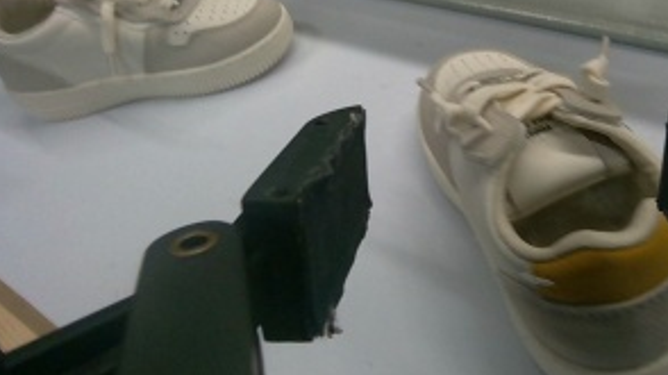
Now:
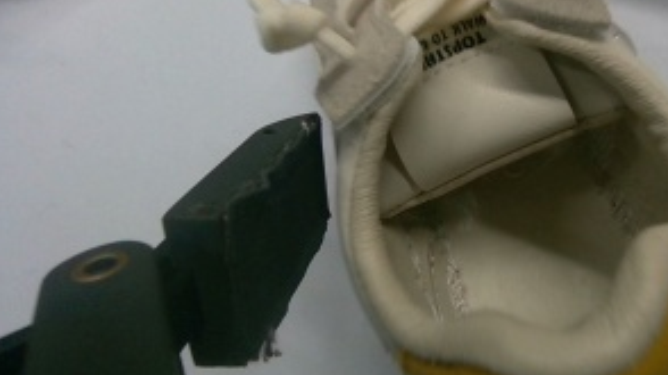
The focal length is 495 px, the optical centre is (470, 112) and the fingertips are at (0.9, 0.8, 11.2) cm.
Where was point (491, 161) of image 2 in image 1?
[558, 194]
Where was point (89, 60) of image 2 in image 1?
[240, 145]
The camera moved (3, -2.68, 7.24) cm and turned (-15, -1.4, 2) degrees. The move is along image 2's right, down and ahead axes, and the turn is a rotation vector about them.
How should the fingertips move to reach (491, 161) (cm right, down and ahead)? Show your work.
Match in image 1: (558, 194)
Lens distortion: small
With the camera's turn undone = (558, 194) rotated by (15, 1.4, -2) degrees = (570, 60)
Shift in y = 60 - 161 = -101 px
Pixels from centre = 60 - 112 = -52 px
Depth = (focal length × move down - pixels from centre × move ahead) / shift = (495 × (-2.68) - (-52) × 7.24) / (-101) = (-1326.6 - (-376.48)) / (-101) = -950.12 / (-101) = 9.4 cm
Right of the camera = (x - centre x) × depth / focal length = (491 - 470) × 9.4 / 495 = 0.4 cm
Down from the camera = (y - centre y) × depth / focal length = (161 - 112) × 9.4 / 495 = 0.9 cm
Offset = (right, down, depth) - fingertips = (0.4, 0.9, 9.4) - (0.9, 0.8, 11.2) = (-0.5, 0.1, -1.8) cm
Would closing now pinch that exact spot? yes
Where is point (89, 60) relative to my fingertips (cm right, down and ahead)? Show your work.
Match in image 1: (240, 145)
Lens distortion: small
With the camera's turn undone = (240, 145) rotated by (15, 1.4, -2) degrees = (250, 22)
Shift in x = 250 - 89 = 161 px
Pixels from centre = 250 - 470 = -220 px
Depth = (focal length × move right - pixels from centre × move ahead) / shift = (495 × 3 - (-220) × 7.24) / 161 = (1485 - (-1592.8)) / 161 = 3077.8 / 161 = 19.1 cm
Right of the camera ≈ -14.9 cm
Down from the camera ≈ -2.0 cm
Offset = (right, down, depth) - fingertips = (-14.9, -2.0, 19.1) - (0.9, 0.8, 11.2) = (-15.8, -2.8, 7.9) cm
Would closing now pinch that exact spot? no
